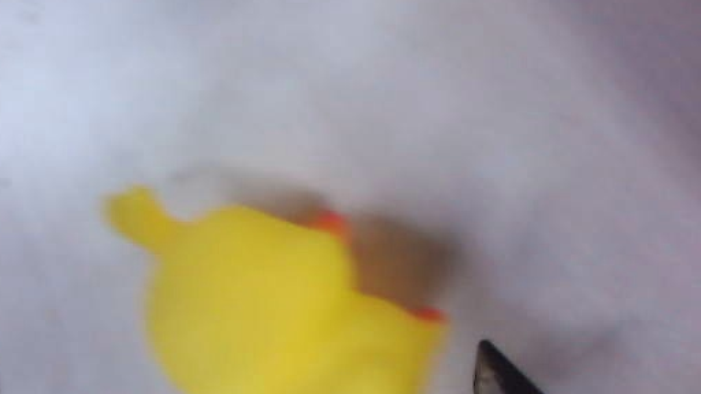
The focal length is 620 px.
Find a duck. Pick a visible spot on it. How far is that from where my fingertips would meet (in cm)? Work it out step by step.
Where the fingertips would meet: at (235, 352), depth ≈ 9.6 cm
Duck: at (271, 324), depth ≈ 9.8 cm
Ahead = object depth − fingertip depth = 9.8 − 9.6 = 0.2 cm
Right of the fingertips ≈ 0.5 cm
Down from the fingertips ≈ -0.3 cm
Distance = √(ahead² + right² + down²) = √(0.2² + 0.5² + (-0.3)²) = 0.6 cm
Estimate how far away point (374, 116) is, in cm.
13.0
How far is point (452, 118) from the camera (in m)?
0.126
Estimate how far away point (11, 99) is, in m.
0.153
